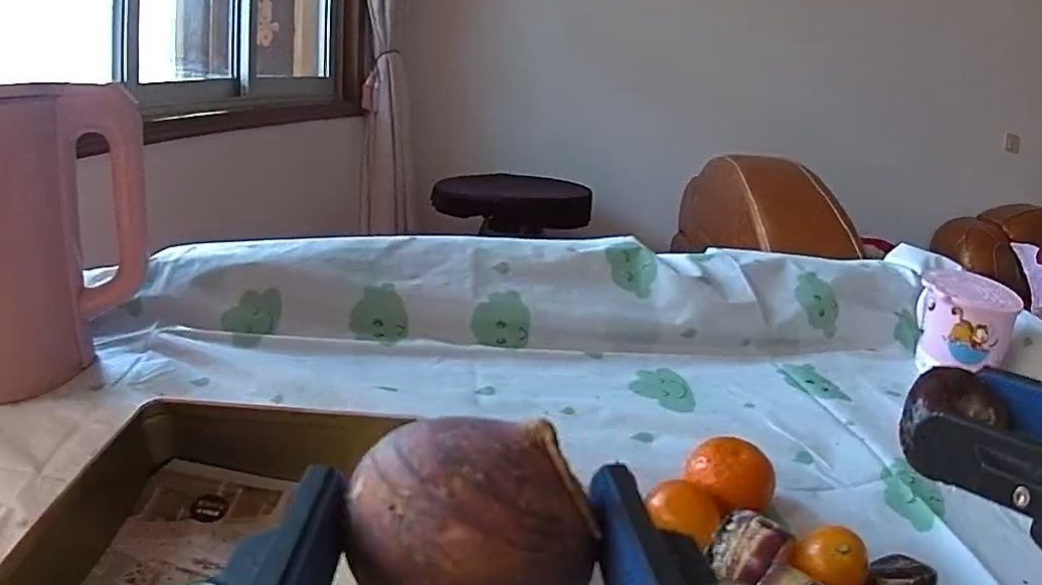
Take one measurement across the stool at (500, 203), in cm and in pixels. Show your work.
Real size ≈ 56.9 cm
Opposite edges: (430, 199), (591, 210)
Apparent size = √((591 - 430)² + (210 - 199)²) = 161 px
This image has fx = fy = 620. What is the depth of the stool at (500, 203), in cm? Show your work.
Distance = focal length · real size / apparent size = 620 · 56.9 / 161 = 219.1 cm
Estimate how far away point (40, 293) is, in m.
0.343
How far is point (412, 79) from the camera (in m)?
2.506
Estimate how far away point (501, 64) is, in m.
2.417
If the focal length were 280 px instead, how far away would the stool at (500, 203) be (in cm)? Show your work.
Distance = focal length · real size / apparent size = 280 · 56.9 / 161 = 99.0 cm
